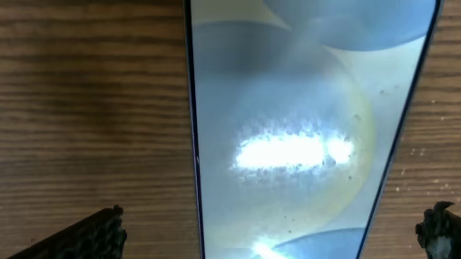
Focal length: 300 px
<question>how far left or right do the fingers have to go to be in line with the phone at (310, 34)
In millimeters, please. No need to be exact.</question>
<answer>Roughly 16 mm right.</answer>
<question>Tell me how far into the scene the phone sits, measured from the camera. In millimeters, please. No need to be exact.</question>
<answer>Estimated at 93 mm.</answer>
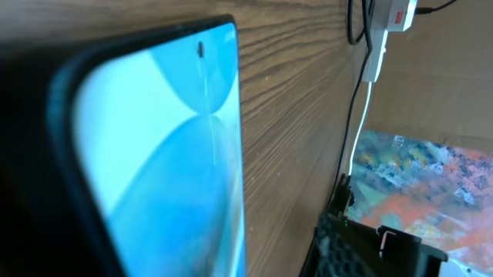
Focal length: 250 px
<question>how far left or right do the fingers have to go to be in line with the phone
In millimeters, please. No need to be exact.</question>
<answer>Roughly 22 mm left.</answer>
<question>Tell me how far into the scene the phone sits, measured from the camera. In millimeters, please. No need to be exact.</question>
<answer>Estimated at 55 mm.</answer>
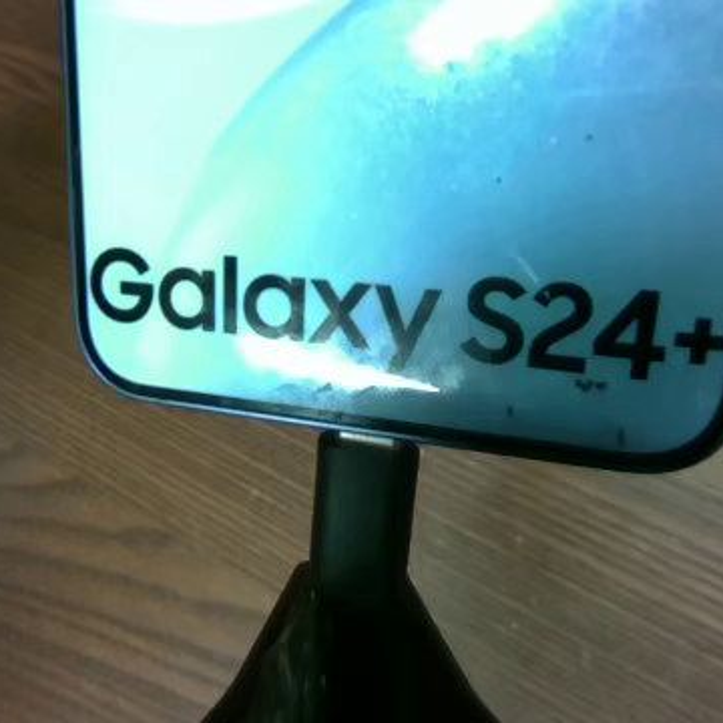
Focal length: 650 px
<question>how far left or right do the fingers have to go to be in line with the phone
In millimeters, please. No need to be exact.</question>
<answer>Roughly 7 mm right.</answer>
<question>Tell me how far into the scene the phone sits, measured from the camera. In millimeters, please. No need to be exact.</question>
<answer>Estimated at 67 mm.</answer>
